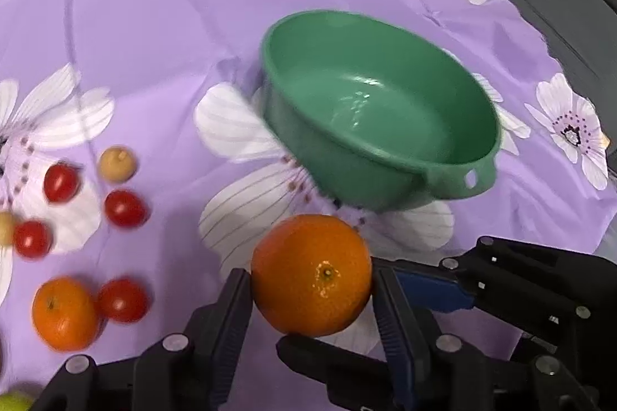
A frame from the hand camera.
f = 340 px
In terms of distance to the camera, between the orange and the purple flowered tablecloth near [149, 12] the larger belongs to the purple flowered tablecloth.
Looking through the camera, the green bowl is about 34.1 centimeters away.
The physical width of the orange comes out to 4.1 centimeters.
